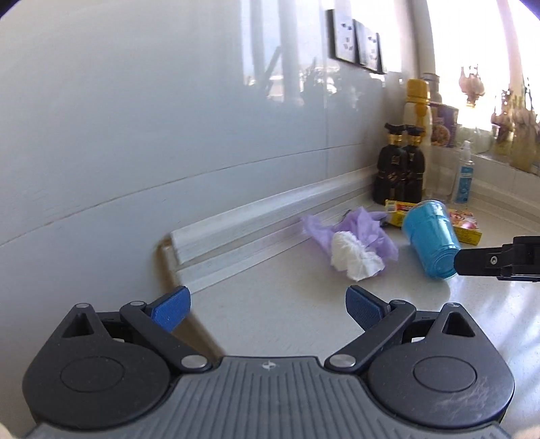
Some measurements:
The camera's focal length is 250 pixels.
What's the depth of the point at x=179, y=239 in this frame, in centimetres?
22.3 centimetres

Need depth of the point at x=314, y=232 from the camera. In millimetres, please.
283 millimetres

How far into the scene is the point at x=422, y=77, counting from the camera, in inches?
17.1 inches

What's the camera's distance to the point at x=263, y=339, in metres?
0.184 metres

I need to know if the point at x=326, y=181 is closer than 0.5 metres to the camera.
yes

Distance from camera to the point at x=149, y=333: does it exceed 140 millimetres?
no

